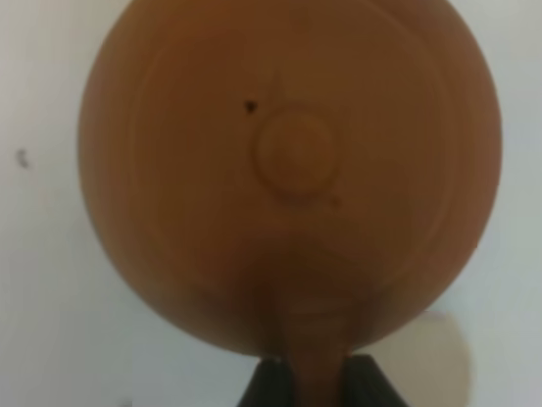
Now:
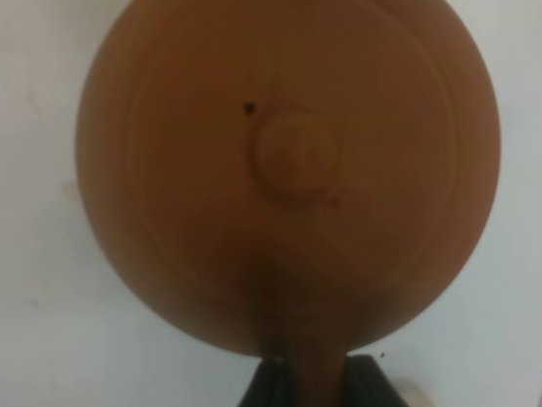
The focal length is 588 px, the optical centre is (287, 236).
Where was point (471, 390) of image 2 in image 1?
[511, 319]
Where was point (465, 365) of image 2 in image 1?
[495, 287]
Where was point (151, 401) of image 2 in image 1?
[51, 331]
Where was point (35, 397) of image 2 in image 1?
out of view
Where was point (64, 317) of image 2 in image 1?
out of view
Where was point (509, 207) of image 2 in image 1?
[527, 83]
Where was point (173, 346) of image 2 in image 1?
[66, 263]
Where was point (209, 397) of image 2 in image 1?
[135, 327]
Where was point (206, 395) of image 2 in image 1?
[130, 324]
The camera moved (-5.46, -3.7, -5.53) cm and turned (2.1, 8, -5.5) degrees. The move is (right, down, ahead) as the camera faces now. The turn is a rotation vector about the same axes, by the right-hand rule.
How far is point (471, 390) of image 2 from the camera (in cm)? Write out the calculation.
Match in image 1: (511, 319)
Lens distortion: small
Corrected for the turn = (511, 319) rotated by (-2.1, -8, 5.5) degrees = (413, 354)
Parallax in x = 413 − 471 = -58 px
Pixels from centre = 413 − 287 = 126 px
Depth = (focal length × move right − pixels from centre × move ahead) / parallax = (588 × (-5.46) − 126 × (-5.53)) / (-58) = (-3210.48 − (-696.78)) / (-58) = -2513.7 / (-58) = 43.3 cm
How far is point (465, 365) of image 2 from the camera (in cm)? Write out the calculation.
Match in image 1: (495, 287)
Lens distortion: small
Corrected for the turn = (495, 287) rotated by (-2.1, -8, 5.5) degrees = (401, 322)
Parallax in x = 401 − 465 = -64 px
Pixels from centre = 401 − 287 = 114 px
Depth = (focal length × move right − pixels from centre × move ahead) / parallax = (588 × (-5.46) − 114 × (-5.53)) / (-64) = (-3210.48 − (-630.42)) / (-64) = -2580.06 / (-64) = 40.3 cm
